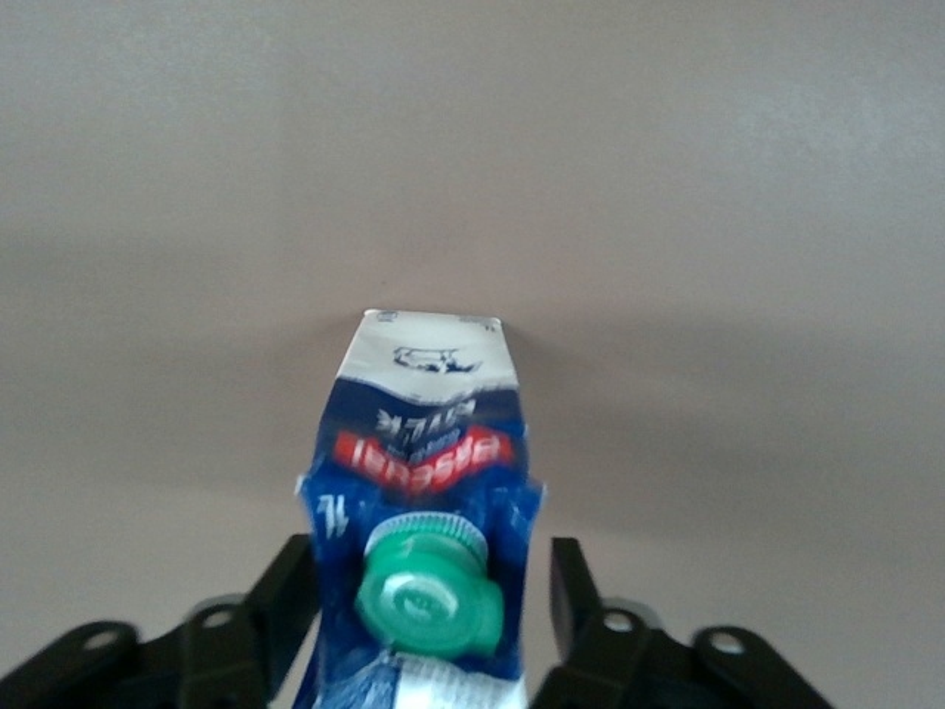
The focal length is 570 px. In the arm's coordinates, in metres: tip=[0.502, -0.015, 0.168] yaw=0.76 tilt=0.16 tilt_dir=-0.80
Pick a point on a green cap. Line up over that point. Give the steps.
Green cap: pixel (428, 590)
Where the gripper would land: (438, 564)
Offset right in the picture ≈ 0.000 m
Offset up in the picture ≈ 0.014 m (as if seen from straight overhead; perspective puts the point's pixel below the landing spot)
Picture right, in the arm's axes = (cos(yaw), sin(yaw)) = (cos(0.76), sin(0.76)) = (0.725, 0.689)
Picture up, in the arm's axes = (-sin(yaw), cos(yaw)) = (-0.689, 0.725)
Move = offset right × picture right + offset up × picture up = 0.000 × (0.725, 0.689) + 0.014 × (-0.689, 0.725) = (-0.010, 0.010) m
Goal = tip + move = (0.502, -0.015) + (-0.010, 0.010) = (0.492, -0.005) m
Distance to move = √((-0.010)² + 0.010²) = 0.014 m
Lined up before moving (within 0.02 m)? 0.014 < 0.02, so yes
